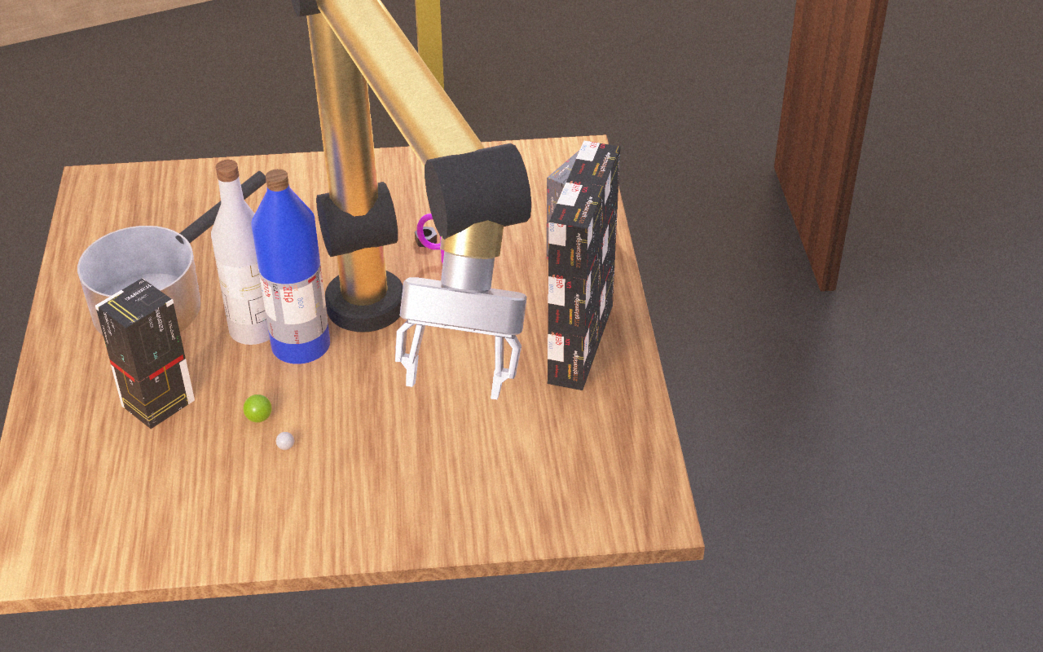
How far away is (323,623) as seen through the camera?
270.9 cm

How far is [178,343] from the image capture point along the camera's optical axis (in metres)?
2.033

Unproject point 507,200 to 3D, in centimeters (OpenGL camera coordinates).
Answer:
(-1.6, 14.1, -164.2)

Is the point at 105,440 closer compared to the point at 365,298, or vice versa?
the point at 105,440

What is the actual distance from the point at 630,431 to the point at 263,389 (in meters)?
0.534

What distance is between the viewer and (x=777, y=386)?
10.385 ft

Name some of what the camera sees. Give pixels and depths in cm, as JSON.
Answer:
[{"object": "box", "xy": [146, 352], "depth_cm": 199.2}, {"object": "pot", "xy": [150, 262], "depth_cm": 230.4}]

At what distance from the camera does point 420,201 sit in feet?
8.073

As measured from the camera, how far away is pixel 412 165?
2536 millimetres

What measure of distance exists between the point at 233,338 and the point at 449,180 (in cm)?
70.6

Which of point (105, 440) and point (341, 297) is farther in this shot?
point (341, 297)

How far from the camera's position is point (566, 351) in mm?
2081

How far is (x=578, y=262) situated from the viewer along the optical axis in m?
1.966

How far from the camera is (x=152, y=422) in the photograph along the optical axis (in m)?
2.067

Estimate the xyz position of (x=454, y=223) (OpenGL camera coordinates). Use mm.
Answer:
(-75, 114, -1636)

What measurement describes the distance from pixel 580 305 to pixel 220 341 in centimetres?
56.8

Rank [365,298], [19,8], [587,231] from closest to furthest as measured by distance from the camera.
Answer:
[587,231], [365,298], [19,8]

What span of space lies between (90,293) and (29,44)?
7.644ft
